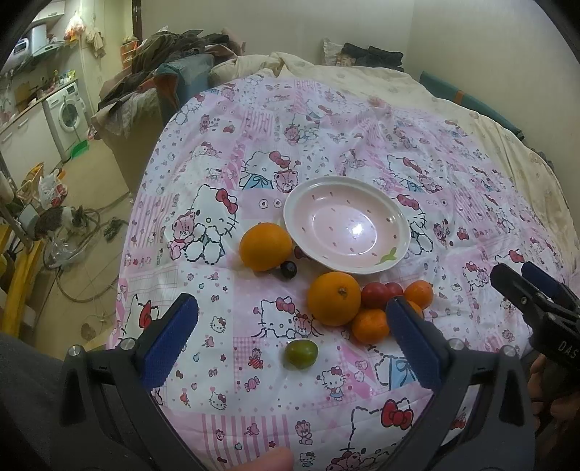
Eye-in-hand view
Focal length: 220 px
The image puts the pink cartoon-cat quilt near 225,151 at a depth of 42.1 cm.
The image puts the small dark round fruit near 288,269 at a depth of 26.9 cm.
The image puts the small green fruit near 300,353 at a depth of 19.3 cm.
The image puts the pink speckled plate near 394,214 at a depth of 34.7 cm.
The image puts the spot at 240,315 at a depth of 22.5 cm.
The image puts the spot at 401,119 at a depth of 63.0 cm.
